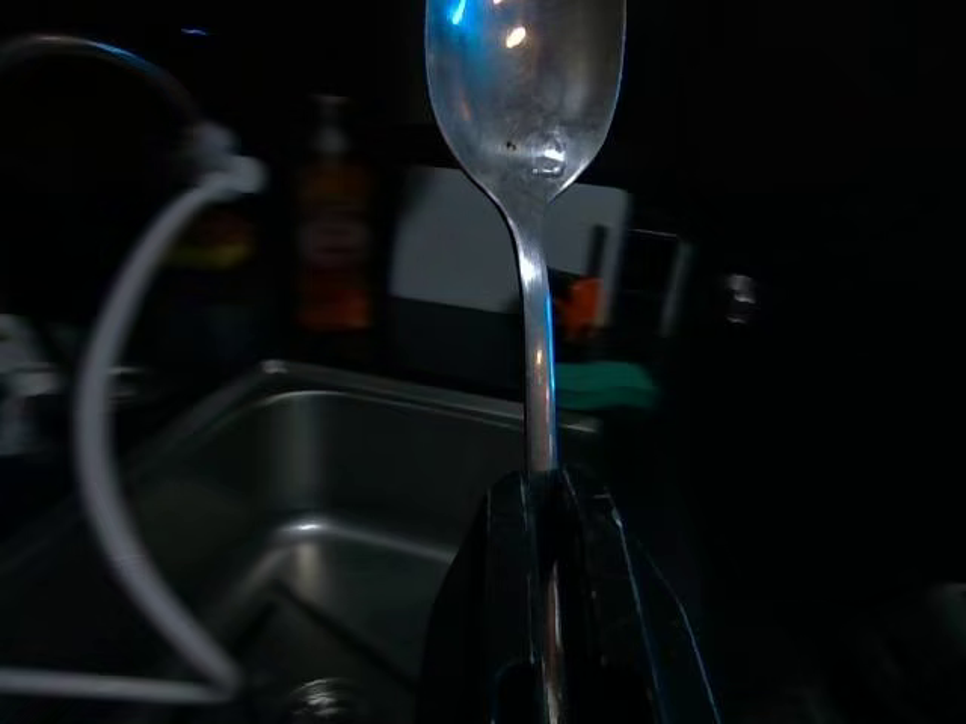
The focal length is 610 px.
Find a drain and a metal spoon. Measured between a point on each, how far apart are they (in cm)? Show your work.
Drain: pixel (323, 700), depth ~ 54.1 cm
Metal spoon: pixel (524, 71), depth ~ 13.2 cm
Offset in the image plane ~ 39.8 cm
Depth offset = 54.1 - 13.2 = 40.9 cm
Straight-line distance = sqrt(offset in the image plane**2 + depth offset**2) = sqrt(39.8**2 + 40.9**2) = 57.1 cm
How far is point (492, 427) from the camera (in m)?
0.66
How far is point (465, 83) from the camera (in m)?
0.12
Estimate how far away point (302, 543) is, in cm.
68.4
